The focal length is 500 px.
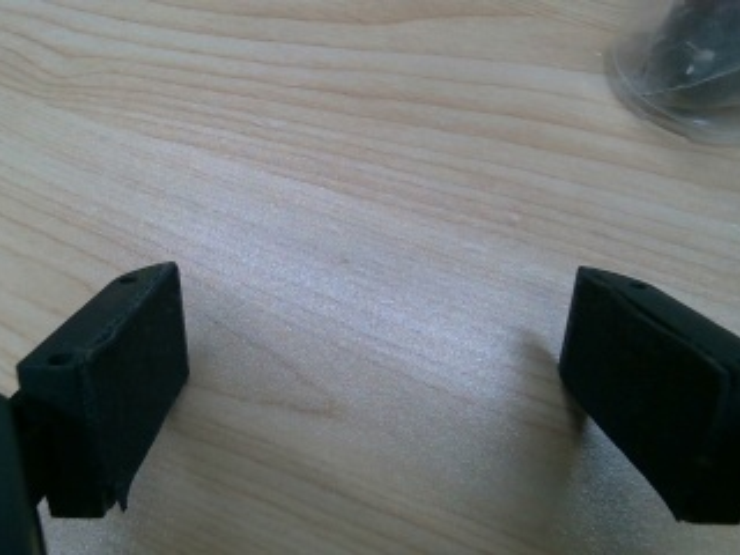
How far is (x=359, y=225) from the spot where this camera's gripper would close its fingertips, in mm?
20

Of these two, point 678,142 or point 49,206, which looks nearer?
point 49,206

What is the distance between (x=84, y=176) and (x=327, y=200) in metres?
0.061

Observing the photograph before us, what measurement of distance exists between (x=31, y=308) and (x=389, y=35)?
0.397 ft

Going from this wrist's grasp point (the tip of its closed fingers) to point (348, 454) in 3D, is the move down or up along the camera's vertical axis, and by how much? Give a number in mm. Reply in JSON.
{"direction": "down", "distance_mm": 27}

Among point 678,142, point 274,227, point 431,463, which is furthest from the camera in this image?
point 678,142

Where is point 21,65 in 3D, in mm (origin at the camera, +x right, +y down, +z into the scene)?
(-99, -60, 135)

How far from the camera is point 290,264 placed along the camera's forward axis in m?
0.112

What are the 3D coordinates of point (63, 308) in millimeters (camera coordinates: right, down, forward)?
(-66, 7, 103)

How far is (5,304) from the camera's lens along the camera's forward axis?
10.2cm

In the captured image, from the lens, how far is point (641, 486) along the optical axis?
9.7 centimetres

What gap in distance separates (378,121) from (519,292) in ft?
0.190

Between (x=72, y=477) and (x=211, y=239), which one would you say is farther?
(x=211, y=239)

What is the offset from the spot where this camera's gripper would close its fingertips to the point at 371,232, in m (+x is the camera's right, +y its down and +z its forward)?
(0.000, -0.017, 0.005)

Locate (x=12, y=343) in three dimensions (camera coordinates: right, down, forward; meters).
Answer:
(-0.074, 0.014, 0.099)

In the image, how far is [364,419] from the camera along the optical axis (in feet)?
0.321

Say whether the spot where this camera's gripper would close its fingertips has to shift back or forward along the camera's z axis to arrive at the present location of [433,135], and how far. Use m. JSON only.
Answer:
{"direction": "forward", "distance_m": 0.020}

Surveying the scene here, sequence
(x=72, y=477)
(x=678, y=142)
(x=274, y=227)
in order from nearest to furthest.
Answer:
(x=72, y=477)
(x=274, y=227)
(x=678, y=142)

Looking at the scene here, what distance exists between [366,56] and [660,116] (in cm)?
8.2

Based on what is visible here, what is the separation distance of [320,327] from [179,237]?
0.040m

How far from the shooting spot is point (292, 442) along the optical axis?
95 millimetres

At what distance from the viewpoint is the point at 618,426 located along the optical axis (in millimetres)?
79

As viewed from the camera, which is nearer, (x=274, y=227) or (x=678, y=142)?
(x=274, y=227)

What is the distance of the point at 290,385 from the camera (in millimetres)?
100

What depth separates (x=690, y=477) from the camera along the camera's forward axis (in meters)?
0.067

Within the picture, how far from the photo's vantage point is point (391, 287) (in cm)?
11.2

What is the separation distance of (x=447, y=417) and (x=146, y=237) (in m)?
0.077
